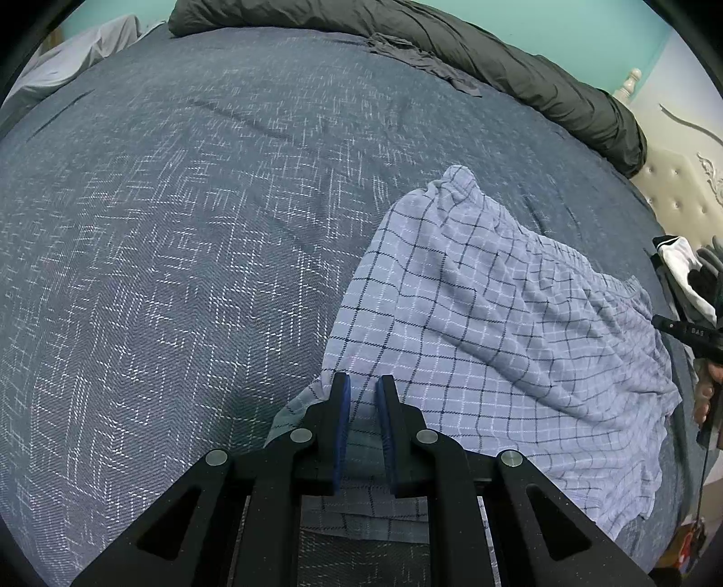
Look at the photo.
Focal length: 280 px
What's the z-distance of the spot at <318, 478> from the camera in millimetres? 62
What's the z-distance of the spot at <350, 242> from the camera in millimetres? 139
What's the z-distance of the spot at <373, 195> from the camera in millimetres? 159
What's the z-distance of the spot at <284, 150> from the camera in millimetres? 159
